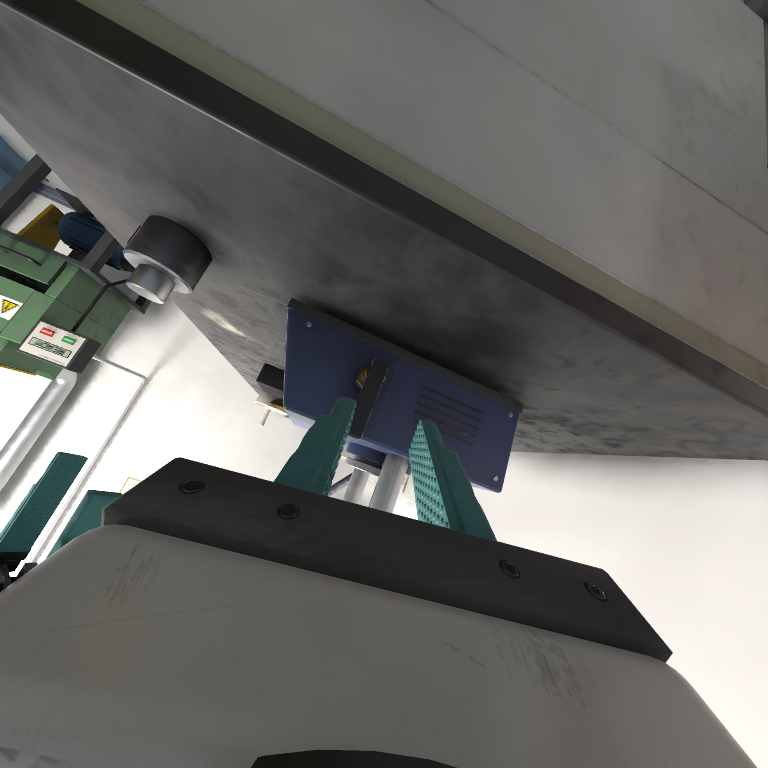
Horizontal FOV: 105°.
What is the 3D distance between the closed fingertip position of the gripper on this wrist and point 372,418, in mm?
131

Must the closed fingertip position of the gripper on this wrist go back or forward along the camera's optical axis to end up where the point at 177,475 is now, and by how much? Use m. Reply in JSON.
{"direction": "back", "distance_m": 0.120}

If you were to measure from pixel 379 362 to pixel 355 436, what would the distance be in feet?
0.238

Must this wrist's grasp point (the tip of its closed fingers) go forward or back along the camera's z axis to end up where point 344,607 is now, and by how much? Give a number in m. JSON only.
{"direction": "back", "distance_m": 0.137}

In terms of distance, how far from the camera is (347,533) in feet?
0.204

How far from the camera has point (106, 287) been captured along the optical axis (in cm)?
131.3

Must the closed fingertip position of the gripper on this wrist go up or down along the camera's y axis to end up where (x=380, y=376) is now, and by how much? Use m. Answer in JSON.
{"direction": "up", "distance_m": 0.034}

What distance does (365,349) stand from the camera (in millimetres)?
327

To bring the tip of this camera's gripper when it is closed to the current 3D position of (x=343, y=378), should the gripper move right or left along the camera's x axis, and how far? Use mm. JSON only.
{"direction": "left", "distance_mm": 43}

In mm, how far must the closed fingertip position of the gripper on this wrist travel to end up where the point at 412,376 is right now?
159

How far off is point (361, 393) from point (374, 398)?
0.50 inches

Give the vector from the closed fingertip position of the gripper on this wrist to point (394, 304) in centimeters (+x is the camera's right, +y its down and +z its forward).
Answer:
(1.0, -10.0, 9.0)

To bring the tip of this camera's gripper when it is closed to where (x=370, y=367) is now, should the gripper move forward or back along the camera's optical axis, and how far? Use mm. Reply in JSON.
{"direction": "forward", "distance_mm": 96}

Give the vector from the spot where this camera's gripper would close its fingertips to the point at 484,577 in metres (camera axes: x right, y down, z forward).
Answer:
(0.021, 0.014, -0.122)

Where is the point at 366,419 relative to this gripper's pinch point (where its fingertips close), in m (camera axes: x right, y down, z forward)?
(-0.015, 0.005, 0.082)

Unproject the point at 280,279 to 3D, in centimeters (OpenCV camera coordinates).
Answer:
(-10.7, -10.8, 30.5)

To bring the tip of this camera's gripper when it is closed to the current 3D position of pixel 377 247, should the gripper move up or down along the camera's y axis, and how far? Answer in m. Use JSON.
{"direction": "up", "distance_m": 0.125}

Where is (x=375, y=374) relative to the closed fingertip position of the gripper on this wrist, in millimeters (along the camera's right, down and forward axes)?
(-8, -35, 92)

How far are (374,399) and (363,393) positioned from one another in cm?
1.2

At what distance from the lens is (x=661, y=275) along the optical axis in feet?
0.867
